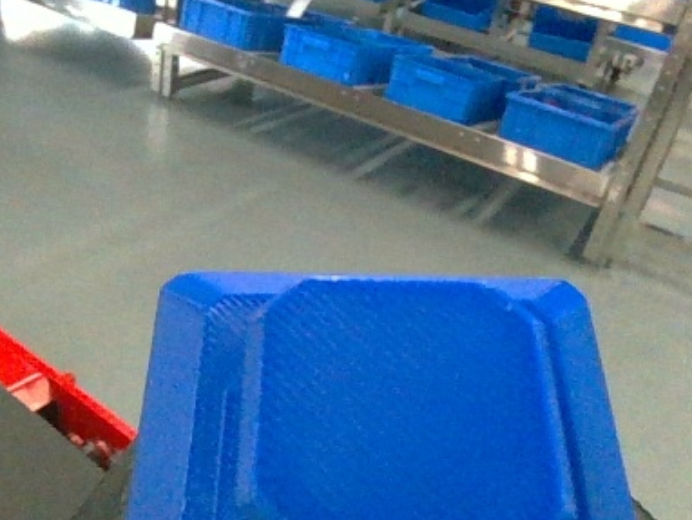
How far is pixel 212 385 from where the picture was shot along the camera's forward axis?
2.76 inches

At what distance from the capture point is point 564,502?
6.2cm

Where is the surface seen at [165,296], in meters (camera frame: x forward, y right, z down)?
(0.075, -0.019, 0.004)

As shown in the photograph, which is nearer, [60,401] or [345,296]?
[345,296]

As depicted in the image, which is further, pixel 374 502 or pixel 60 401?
pixel 60 401

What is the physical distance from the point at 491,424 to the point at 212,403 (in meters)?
0.026

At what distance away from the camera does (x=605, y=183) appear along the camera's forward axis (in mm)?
2442

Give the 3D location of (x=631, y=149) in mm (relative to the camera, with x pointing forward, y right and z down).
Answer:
(2490, 930, -362)

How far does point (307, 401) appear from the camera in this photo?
65mm

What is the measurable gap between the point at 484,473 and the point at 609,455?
1.6cm

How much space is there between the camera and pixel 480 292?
0.074m

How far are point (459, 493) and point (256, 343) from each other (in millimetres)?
22

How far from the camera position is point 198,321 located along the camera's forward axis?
73 mm

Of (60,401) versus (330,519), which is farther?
(60,401)

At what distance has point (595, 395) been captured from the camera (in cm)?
7.4

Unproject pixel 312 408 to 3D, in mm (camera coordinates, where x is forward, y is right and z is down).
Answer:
(64, -3, 13)

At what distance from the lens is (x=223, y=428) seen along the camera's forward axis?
0.068 m

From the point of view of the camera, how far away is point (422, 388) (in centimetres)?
6.7

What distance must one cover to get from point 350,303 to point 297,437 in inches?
0.56
